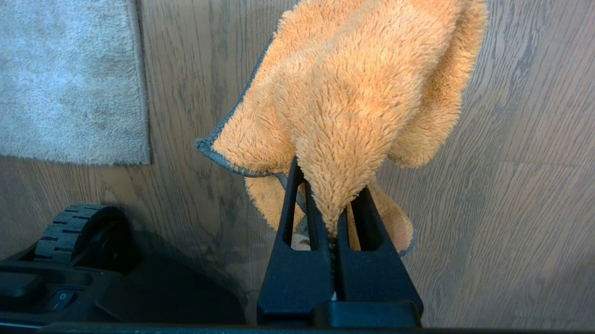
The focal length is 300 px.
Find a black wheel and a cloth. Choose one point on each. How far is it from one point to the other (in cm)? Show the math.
Black wheel: pixel (77, 223), depth ≈ 41.1 cm
Cloth: pixel (75, 121), depth ≈ 42.2 cm
Offset in the image plane ≈ 14.4 cm
Depth offset = 42.2 − 41.1 = 1.1 cm
Total distance = √(offset in the image plane² + depth offset²) = √(14.4² + 1.1²) = 14.4 cm
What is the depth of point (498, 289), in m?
0.54
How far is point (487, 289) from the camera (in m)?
0.54
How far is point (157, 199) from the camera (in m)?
0.49
